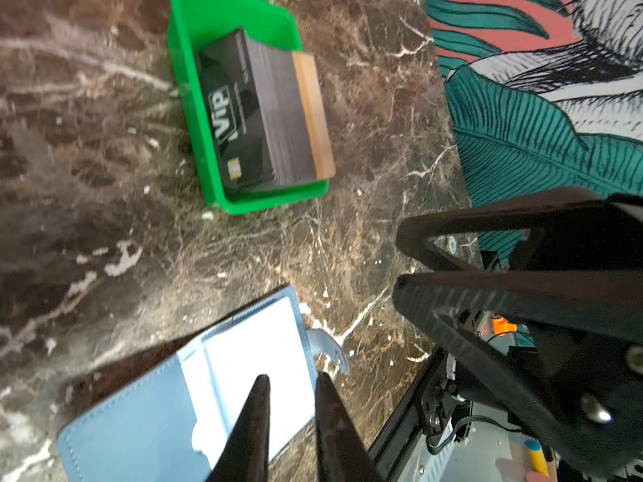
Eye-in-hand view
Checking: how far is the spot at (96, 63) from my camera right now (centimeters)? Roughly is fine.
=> 14
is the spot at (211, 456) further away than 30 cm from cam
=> nope
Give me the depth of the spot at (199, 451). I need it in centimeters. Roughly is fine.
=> 16
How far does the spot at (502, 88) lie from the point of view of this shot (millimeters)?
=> 523
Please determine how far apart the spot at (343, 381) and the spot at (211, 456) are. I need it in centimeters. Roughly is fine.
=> 13
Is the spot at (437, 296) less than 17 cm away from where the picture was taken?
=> yep
